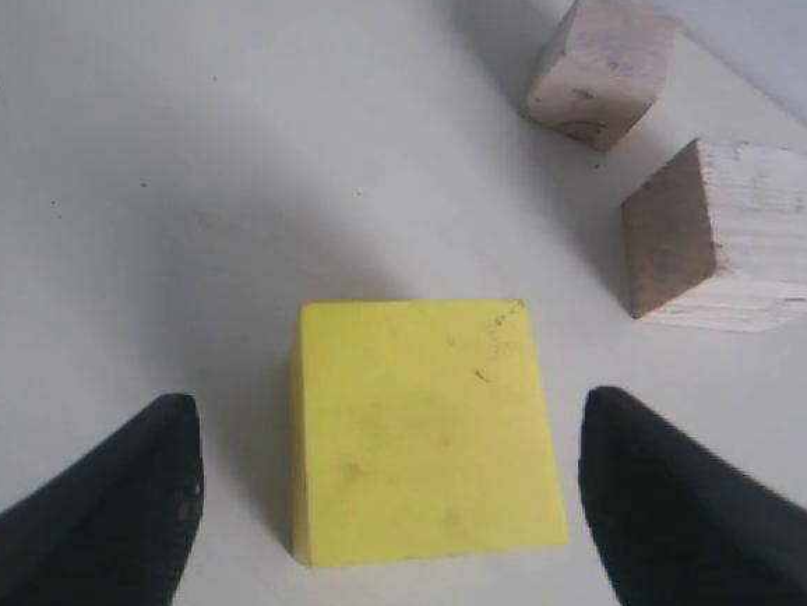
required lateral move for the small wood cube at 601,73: right
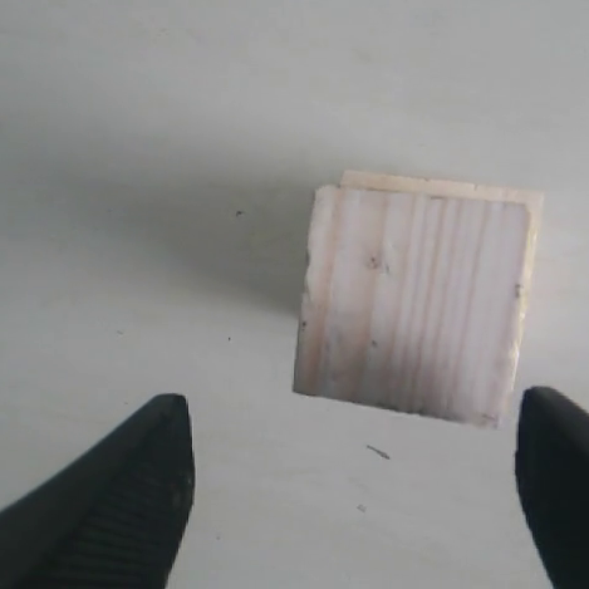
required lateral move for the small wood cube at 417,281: right
